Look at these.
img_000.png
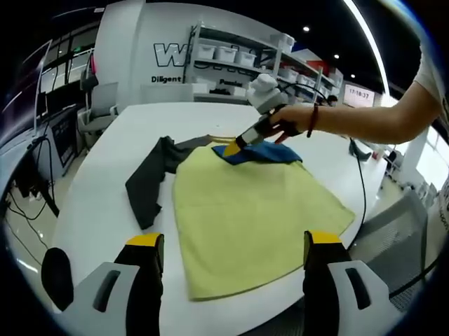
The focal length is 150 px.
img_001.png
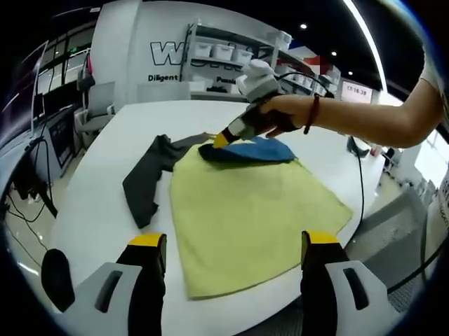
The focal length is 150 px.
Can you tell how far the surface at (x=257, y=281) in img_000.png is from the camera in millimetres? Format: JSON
{"answer_mm": 143}

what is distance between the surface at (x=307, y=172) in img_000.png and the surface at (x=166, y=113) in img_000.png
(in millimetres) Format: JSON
{"answer_mm": 705}

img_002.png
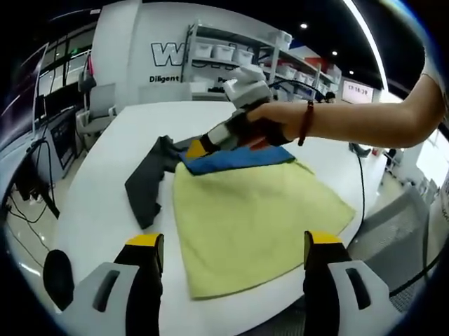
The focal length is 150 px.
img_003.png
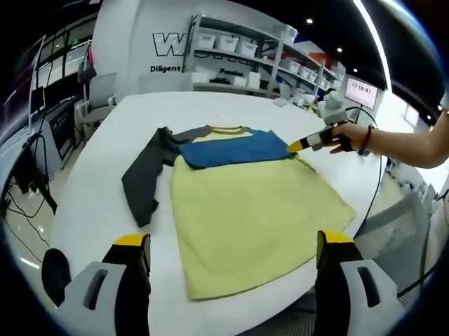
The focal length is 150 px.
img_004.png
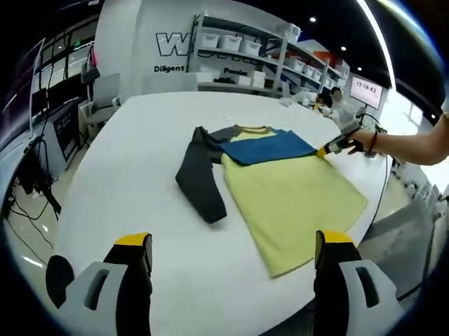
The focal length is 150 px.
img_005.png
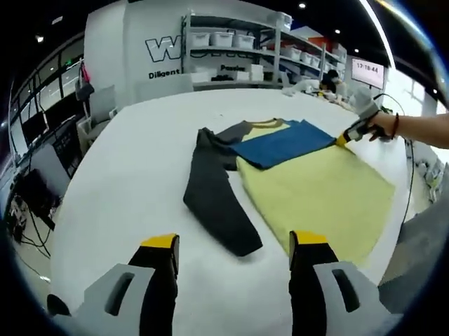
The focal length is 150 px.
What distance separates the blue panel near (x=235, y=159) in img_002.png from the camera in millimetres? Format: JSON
{"answer_mm": 367}

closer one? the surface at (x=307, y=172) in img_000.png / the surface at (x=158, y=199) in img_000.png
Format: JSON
{"answer": "surface at (x=158, y=199) in img_000.png"}

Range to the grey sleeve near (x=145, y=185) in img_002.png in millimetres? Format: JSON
{"answer_mm": 232}

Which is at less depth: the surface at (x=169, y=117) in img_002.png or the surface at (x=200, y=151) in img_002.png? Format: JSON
{"answer": "surface at (x=200, y=151) in img_002.png"}

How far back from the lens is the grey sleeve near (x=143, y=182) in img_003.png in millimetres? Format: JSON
{"answer_mm": 219}

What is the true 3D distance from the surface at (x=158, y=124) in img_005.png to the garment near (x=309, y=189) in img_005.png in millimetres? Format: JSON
{"answer_mm": 471}

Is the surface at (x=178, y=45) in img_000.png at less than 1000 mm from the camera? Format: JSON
{"answer": false}

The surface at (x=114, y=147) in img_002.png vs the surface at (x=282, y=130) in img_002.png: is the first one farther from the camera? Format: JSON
{"answer": true}

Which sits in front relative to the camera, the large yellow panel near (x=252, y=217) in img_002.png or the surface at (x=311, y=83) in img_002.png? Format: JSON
{"answer": "large yellow panel near (x=252, y=217) in img_002.png"}

